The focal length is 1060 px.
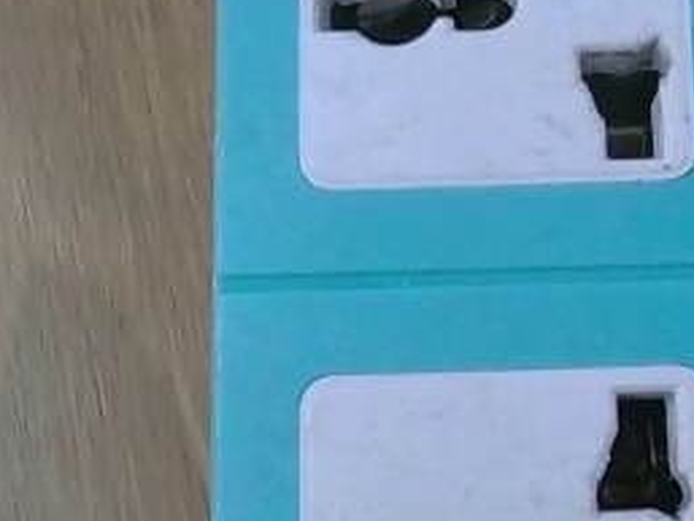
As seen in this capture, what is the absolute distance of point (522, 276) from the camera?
86 millimetres

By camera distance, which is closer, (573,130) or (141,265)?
(573,130)

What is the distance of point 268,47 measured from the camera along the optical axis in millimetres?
94

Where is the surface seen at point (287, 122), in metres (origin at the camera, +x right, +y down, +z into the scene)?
(-0.005, -0.011, 0.092)

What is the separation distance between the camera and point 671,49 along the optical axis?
0.291 ft

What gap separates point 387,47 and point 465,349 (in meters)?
0.027

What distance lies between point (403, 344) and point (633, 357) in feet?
0.062

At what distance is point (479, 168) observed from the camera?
3.48 inches

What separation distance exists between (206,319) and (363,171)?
0.038 metres

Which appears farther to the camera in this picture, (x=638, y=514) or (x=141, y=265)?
(x=141, y=265)

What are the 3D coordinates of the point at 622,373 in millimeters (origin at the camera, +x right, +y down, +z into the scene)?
(22, 9, 84)

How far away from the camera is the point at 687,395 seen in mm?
83

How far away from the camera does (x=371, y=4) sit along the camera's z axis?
0.097 metres

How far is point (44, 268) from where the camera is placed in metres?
0.125

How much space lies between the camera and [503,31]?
9.1cm

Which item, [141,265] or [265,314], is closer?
[265,314]

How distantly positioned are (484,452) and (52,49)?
0.075 m

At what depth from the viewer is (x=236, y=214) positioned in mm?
91

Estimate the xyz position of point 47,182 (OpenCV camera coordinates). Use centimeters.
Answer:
(-3.3, -0.8, 12.7)

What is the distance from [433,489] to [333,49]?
1.50 inches

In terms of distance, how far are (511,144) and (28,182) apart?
0.063 metres
